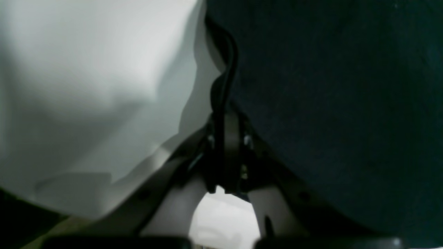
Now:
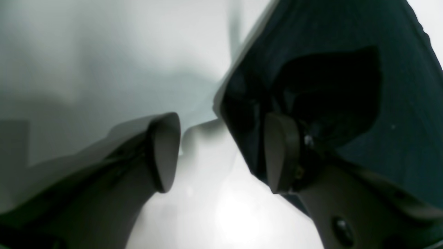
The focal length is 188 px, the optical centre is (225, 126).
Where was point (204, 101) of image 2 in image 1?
[187, 15]
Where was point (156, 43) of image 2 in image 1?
out of view
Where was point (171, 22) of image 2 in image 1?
out of view
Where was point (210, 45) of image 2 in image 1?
out of view
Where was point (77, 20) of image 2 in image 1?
out of view
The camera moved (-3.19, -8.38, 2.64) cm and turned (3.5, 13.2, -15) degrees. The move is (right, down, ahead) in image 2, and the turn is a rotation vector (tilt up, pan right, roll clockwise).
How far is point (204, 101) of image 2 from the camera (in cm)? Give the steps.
In image 1: (187, 15)
Lens distortion: small
With the camera's turn undone = (187, 15) rotated by (-3.5, -13.2, 15) degrees = (172, 12)
Shift in y = 12 − 101 = -89 px
Pixels from centre = 12 − 126 = -114 px
Depth = (focal length × move down − pixels from centre × move ahead) ÷ shift = (188 × (-8.38) − (-114) × 2.64) ÷ (-89) = (-1575.44 − (-300.96)) ÷ (-89) = -1274.48 ÷ (-89) = 14.3 cm
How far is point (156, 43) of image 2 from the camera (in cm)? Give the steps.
In image 1: out of view, so can't triangulate
Depth by eye ≈ 12.6 cm
